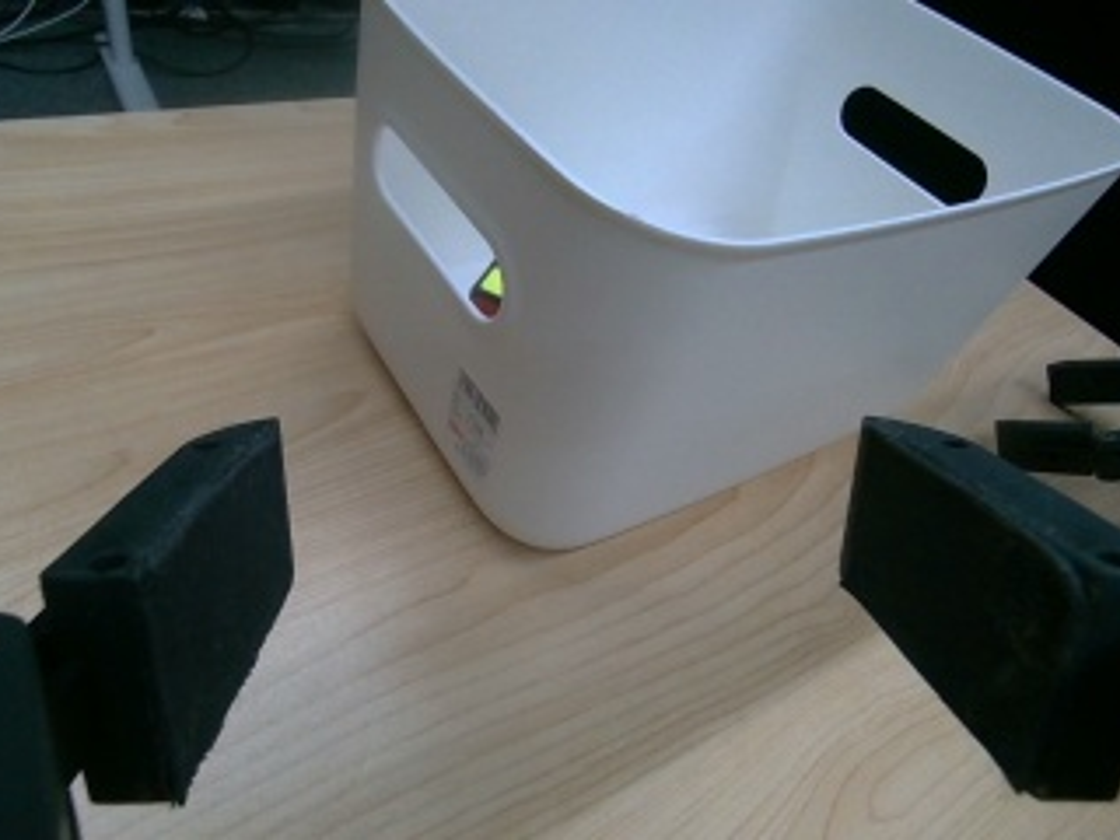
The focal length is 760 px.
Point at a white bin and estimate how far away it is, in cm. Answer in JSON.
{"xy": [614, 145], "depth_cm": 37.5}
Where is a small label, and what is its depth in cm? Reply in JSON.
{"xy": [474, 418], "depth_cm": 25.2}
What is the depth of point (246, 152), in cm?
41.6
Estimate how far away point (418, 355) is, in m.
0.277
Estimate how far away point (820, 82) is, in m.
0.378
